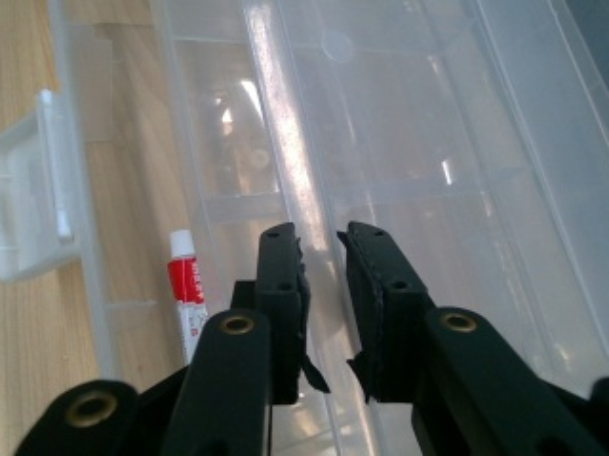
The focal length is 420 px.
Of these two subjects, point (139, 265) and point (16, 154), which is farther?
point (139, 265)

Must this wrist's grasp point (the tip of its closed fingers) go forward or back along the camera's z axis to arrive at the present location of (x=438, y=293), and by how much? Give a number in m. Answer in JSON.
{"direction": "forward", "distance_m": 0.085}

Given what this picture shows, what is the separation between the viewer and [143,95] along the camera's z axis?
281mm

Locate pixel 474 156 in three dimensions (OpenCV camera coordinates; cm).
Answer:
(9.2, -3.9, 22.7)

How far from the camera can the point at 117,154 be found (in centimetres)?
26.2

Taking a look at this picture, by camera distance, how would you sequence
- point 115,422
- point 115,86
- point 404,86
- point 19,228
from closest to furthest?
point 115,422 < point 19,228 < point 404,86 < point 115,86

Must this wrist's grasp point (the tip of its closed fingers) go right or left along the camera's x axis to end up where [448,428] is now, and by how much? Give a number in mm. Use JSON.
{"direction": "right", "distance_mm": 19}

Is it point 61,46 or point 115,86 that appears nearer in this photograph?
point 61,46

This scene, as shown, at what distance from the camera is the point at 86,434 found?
50 millimetres

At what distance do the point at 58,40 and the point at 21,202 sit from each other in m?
0.073

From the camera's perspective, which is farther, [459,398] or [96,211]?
[96,211]

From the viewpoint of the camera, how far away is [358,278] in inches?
3.64

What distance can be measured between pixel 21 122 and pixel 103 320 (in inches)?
3.99

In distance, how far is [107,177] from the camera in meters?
0.255

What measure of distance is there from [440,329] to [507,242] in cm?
16.9

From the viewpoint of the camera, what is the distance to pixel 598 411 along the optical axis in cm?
5.7

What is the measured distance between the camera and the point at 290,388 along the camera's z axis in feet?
0.262

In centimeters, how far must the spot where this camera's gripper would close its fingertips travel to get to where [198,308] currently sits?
14.2

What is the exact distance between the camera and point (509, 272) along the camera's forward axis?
21.2cm

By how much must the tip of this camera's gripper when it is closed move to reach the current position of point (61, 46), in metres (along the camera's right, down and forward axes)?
(-0.106, -0.083, 0.056)

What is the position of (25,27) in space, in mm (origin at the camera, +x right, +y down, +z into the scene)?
(-184, -132, 263)

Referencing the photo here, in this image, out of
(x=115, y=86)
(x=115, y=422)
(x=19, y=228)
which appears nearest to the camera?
(x=115, y=422)

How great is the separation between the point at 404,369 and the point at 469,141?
180 millimetres

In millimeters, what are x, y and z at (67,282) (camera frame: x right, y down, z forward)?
(-135, 31, 229)

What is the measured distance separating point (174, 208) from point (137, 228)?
27mm

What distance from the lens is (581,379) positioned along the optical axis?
206 mm
